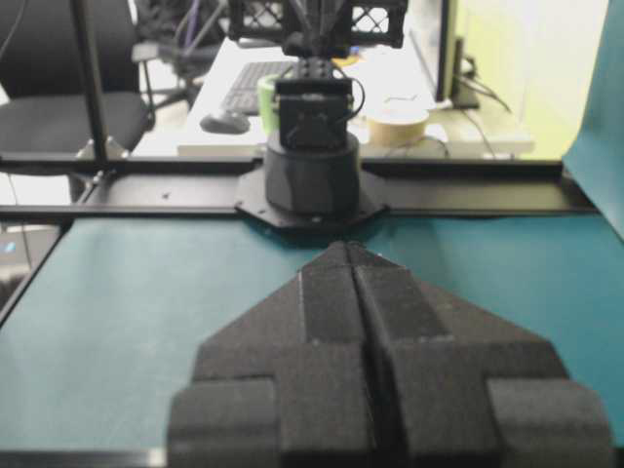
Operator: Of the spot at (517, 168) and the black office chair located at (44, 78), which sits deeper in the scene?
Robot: black office chair located at (44, 78)
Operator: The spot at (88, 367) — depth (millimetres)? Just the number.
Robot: 510
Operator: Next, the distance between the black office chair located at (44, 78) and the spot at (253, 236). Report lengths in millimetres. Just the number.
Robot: 1536
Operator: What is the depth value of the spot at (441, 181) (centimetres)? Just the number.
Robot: 79.2
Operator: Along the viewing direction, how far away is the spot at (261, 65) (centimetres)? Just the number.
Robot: 136.0
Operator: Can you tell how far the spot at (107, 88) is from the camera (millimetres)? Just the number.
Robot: 1914
